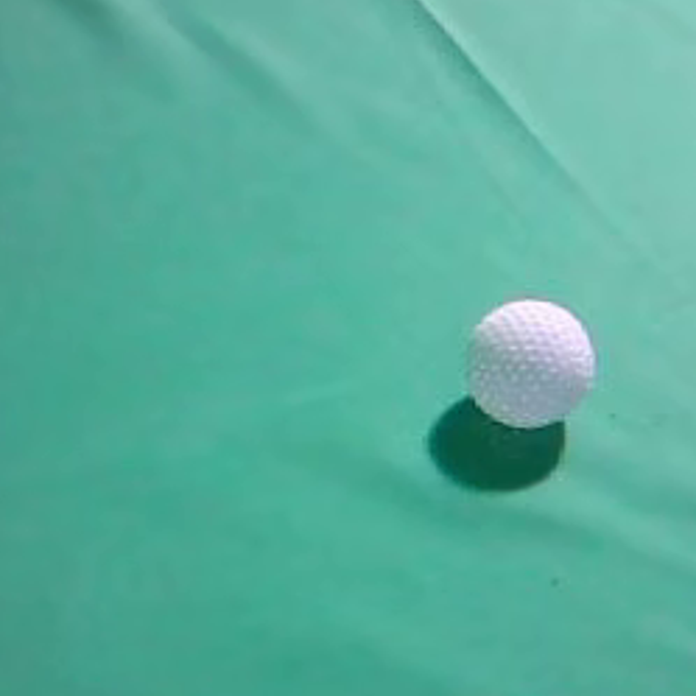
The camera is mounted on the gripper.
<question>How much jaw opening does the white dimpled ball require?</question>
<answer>Approx. 38 millimeters.</answer>
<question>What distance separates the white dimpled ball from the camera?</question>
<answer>Approx. 410 millimeters.</answer>
